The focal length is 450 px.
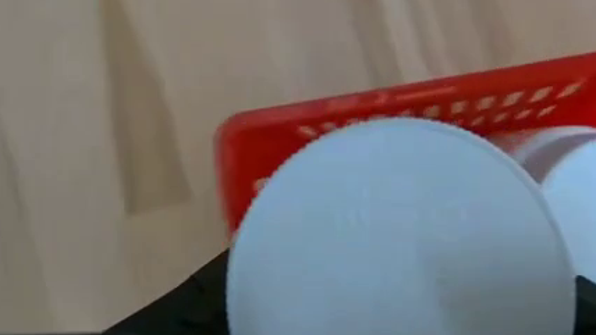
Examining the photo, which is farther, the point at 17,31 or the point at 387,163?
the point at 17,31

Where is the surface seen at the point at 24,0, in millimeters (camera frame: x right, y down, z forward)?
(-118, -72, 201)

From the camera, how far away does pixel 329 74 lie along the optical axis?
0.17 metres

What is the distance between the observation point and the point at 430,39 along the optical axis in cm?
15.7

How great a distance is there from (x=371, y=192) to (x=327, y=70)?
113mm

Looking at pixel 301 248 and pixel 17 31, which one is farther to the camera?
pixel 17 31

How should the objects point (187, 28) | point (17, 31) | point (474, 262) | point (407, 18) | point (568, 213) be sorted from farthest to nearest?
point (17, 31)
point (187, 28)
point (407, 18)
point (568, 213)
point (474, 262)

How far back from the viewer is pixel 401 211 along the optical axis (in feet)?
0.20

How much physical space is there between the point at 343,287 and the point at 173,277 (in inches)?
5.76

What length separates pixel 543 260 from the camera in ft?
0.19

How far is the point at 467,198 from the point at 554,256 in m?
0.01

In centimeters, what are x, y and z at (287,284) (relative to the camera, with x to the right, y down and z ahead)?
(-0.1, 1.6, 6.2)

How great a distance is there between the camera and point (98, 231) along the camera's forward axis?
7.89 inches

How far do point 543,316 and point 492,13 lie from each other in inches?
4.85

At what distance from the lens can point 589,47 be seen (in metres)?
0.14

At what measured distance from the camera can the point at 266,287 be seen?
2.45 inches

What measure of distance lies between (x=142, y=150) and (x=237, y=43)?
0.196 ft

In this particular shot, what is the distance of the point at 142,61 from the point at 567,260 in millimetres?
173

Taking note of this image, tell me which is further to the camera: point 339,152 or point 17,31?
point 17,31

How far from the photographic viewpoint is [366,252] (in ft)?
0.20

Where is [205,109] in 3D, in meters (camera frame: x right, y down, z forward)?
(-0.036, -0.023, 0.182)

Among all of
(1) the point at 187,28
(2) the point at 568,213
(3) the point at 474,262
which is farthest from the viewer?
(1) the point at 187,28

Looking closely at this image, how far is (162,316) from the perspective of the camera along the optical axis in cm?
6.4
